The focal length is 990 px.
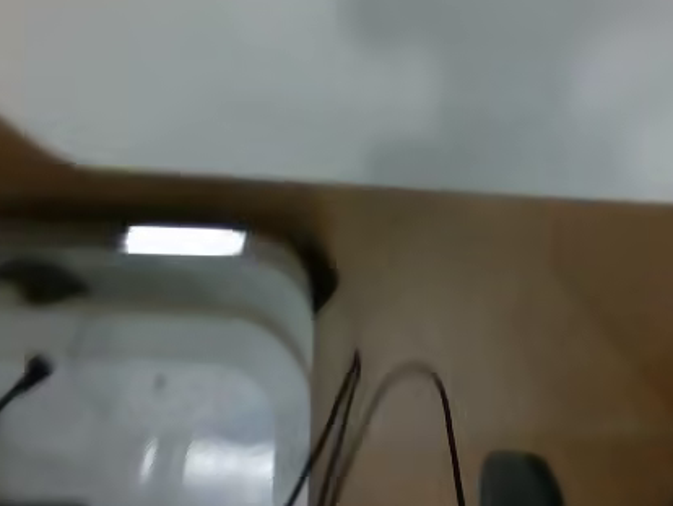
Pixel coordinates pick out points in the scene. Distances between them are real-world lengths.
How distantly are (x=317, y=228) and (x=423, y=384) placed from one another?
0.26 metres

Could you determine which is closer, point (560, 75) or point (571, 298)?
point (560, 75)

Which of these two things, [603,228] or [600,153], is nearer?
[600,153]

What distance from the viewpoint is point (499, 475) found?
0.12 metres

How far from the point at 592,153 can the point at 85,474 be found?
451 mm

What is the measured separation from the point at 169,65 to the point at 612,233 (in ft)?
3.35

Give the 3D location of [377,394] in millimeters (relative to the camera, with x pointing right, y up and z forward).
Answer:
(56, -192, 1336)

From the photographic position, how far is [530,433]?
1365 millimetres

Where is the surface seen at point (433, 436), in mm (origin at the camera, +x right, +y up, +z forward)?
(133, -252, 1360)

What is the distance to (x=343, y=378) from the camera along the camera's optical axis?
4.361 ft

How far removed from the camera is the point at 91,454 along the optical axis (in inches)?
26.59

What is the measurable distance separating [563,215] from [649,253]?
0.13m

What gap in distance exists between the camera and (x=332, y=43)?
354 millimetres

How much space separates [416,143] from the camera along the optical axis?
364 mm

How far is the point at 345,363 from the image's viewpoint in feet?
4.33

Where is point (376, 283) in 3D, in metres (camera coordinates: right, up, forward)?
(0.052, -0.040, 1.288)

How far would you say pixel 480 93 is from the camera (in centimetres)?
36.0

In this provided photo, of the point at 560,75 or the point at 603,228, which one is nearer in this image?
the point at 560,75

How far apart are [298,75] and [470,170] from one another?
0.07 meters

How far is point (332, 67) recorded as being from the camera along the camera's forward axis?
35.6 centimetres

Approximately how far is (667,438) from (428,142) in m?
1.13
